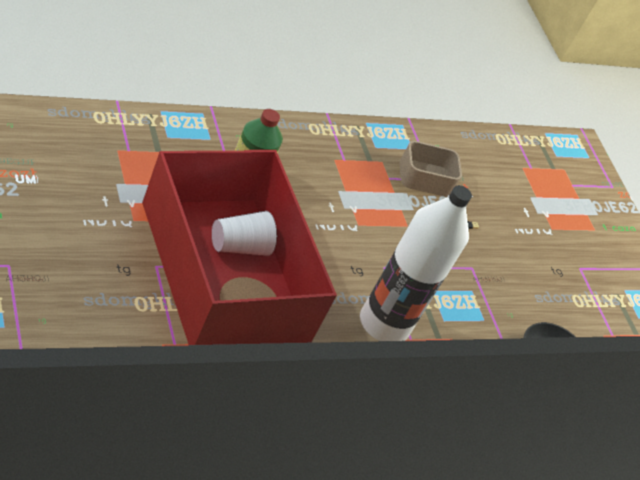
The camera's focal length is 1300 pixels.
Operator: What is the distance between the camera and the bottle at (x=417, y=267)?
Robot: 1.94 m
Operator: What is the distance between the camera and the cup at (x=245, y=234)?
Robot: 2.04 m
Operator: What is the distance between the camera and the tray at (x=430, y=168)?
Robot: 2.39 m
Operator: What is the distance between the camera and the point at (x=453, y=191)?
Robot: 1.88 m
Operator: What is the distance between the camera and the point at (x=256, y=238)?
Robot: 2.04 m
